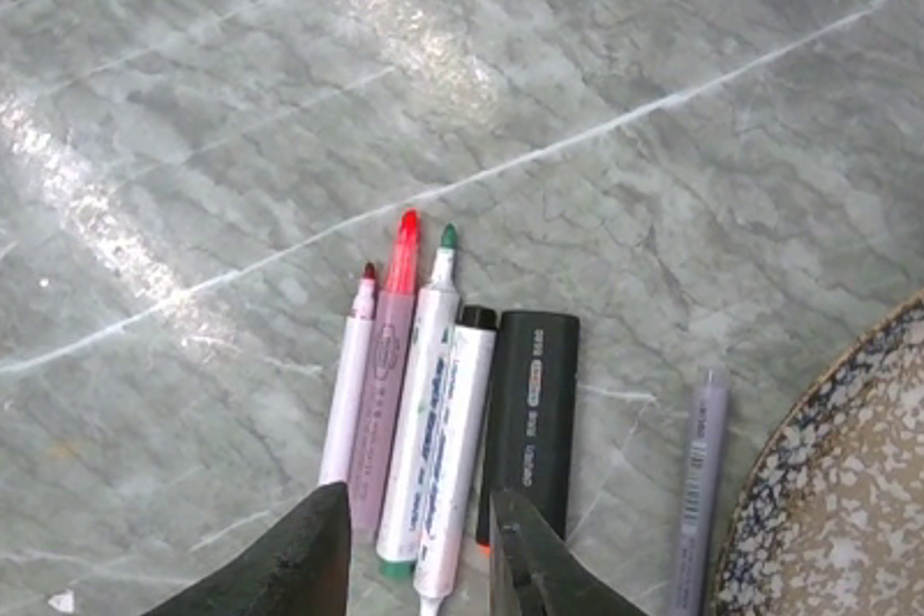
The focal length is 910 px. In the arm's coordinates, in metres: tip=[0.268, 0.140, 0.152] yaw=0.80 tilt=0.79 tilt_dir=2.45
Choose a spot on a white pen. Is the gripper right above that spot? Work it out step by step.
White pen: pixel (361, 321)
Spot straight below the gripper: (468, 418)
Gap right in the image ≈ -0.034 m
Gap up in the image ≈ 0.029 m
Image right, in the arm's axes = (cos(yaw), sin(yaw)) = (cos(0.80), sin(0.80)) = (0.697, 0.717)
Image up, in the arm's axes = (-sin(yaw), cos(yaw)) = (-0.717, 0.697)
Move = gap right × image right + gap up × image up = -0.034 × (0.697, 0.717) + 0.029 × (-0.717, 0.697) = (-0.044, -0.004) m
New position = tip + move = (0.268, 0.140) + (-0.044, -0.004) = (0.224, 0.136) m
Length of the move = √((-0.044)² + (-0.004)²) = 0.044 m
Lined up (within 0.02 m)? 0.044 ≥ 0.02, so no
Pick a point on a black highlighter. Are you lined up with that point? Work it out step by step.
Black highlighter: pixel (534, 365)
Spot straight below the gripper: (468, 418)
Gap right in the image ≈ 0.019 m
Gap up in the image ≈ 0.016 m
Image right, in the arm's axes = (cos(yaw), sin(yaw)) = (cos(0.80), sin(0.80)) = (0.697, 0.717)
Image up, in the arm's axes = (-sin(yaw), cos(yaw)) = (-0.717, 0.697)
Move = gap right × image right + gap up × image up = 0.019 × (0.697, 0.717) + 0.016 × (-0.717, 0.697) = (0.002, 0.025) m
New position = tip + move = (0.268, 0.140) + (0.002, 0.025) = (0.270, 0.165) m
Length of the move = √(0.002² + 0.025²) = 0.025 m
Lined up (within 0.02 m)? 0.025 ≥ 0.02, so no
